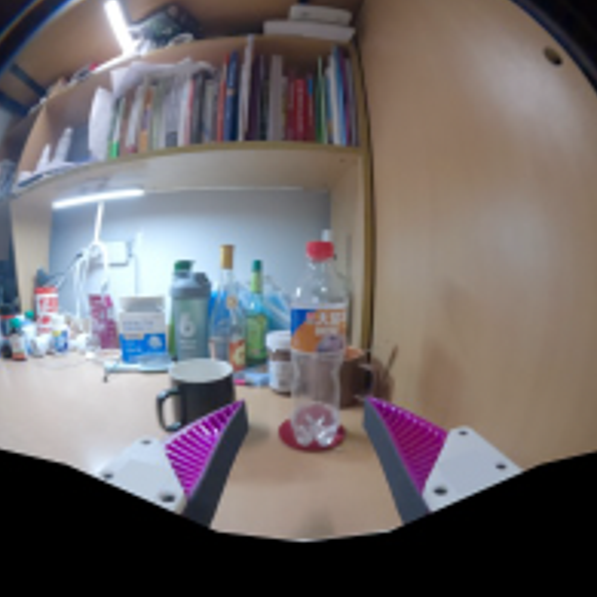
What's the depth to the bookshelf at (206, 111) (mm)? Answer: 468 mm.
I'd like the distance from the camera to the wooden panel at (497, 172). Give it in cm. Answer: 17.2 cm.
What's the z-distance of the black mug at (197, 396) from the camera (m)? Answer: 0.291 m.
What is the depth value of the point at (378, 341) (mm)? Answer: 470 mm.
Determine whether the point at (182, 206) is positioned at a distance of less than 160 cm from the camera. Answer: Yes.
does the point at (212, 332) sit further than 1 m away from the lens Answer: No.
